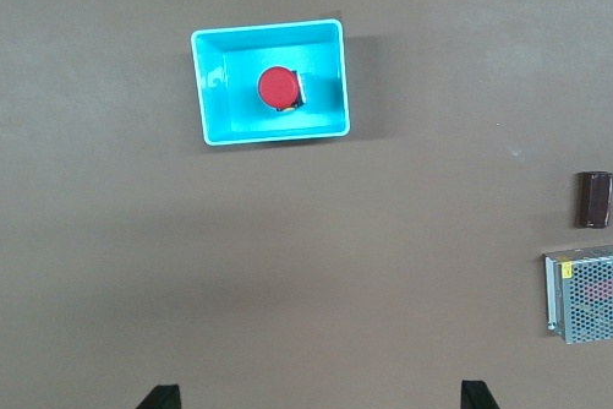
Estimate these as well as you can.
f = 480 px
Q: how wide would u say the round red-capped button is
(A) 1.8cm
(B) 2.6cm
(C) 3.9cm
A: C
